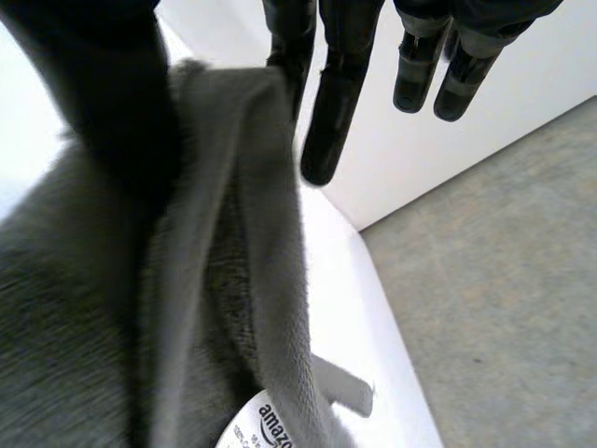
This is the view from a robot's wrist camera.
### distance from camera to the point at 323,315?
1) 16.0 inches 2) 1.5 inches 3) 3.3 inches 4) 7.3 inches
1) 16.0 inches

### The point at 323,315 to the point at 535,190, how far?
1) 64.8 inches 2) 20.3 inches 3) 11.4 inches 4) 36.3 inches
2) 20.3 inches

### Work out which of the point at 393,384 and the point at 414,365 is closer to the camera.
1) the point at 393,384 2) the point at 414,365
1) the point at 393,384

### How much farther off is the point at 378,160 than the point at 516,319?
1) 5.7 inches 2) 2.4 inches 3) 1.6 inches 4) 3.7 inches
1) 5.7 inches

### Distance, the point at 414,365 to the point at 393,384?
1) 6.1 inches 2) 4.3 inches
1) 6.1 inches

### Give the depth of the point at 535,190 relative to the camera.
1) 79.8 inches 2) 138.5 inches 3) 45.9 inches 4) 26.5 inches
4) 26.5 inches

